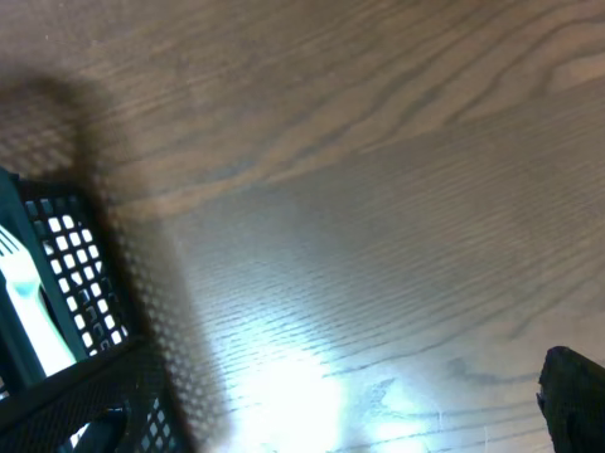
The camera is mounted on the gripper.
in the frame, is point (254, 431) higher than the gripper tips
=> no
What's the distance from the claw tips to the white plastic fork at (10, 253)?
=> approximately 12.3 inches
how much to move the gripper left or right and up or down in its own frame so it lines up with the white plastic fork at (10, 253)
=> left: 9.6 inches, down: 2.7 inches
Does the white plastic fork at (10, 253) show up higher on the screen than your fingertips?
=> yes
